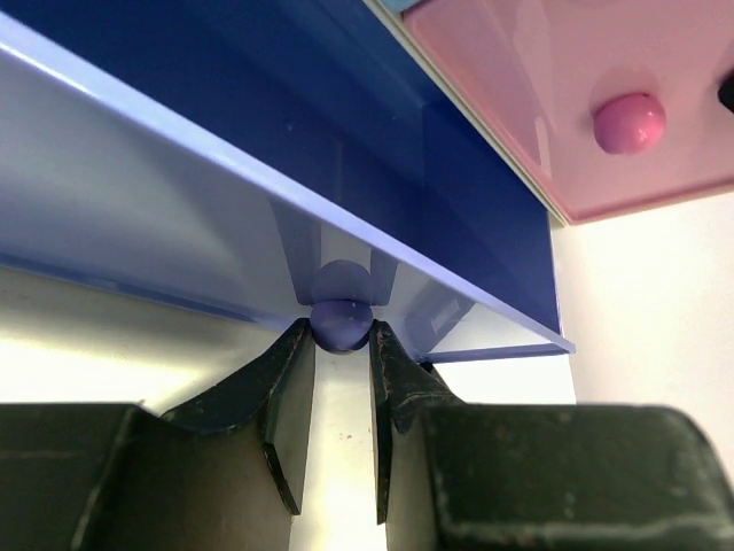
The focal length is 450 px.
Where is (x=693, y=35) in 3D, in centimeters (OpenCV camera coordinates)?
(8.4, -6.1, 11.2)

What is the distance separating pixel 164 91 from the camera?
14.3 centimetres

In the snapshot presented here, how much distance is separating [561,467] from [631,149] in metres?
0.140

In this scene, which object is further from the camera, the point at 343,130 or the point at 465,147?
the point at 465,147

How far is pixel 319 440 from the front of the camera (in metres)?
0.172

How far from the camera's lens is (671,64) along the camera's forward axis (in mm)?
121

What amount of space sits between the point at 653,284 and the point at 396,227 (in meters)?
0.388

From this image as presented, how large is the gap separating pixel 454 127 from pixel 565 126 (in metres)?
0.125

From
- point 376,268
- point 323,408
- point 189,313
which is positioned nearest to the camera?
point 376,268

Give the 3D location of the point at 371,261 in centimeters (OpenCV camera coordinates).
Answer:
(0.3, -0.4, 10.3)

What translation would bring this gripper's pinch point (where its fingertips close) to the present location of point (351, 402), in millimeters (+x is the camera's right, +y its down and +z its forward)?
(2, 35, 41)

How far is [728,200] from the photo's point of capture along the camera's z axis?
1.487 feet

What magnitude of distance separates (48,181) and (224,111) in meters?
0.099

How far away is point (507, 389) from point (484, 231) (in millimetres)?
148

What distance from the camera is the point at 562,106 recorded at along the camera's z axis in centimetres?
13.6

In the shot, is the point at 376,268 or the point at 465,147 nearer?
the point at 376,268

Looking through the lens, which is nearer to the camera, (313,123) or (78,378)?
(78,378)

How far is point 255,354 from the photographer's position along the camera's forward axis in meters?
0.155

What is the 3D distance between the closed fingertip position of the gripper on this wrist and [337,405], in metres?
0.049

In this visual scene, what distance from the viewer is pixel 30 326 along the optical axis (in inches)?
4.13

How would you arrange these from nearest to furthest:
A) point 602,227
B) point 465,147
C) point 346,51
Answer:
point 346,51
point 465,147
point 602,227

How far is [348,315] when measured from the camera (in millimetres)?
128

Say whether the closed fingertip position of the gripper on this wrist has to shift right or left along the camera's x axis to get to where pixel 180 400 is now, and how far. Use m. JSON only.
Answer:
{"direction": "left", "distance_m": 0.047}

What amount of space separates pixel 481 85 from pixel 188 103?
3.71 inches

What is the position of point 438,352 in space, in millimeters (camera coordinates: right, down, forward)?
(34, 31, 194)

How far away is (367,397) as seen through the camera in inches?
7.87

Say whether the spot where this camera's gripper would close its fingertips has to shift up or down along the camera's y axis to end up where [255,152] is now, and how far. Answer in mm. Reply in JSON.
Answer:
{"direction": "up", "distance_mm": 65}
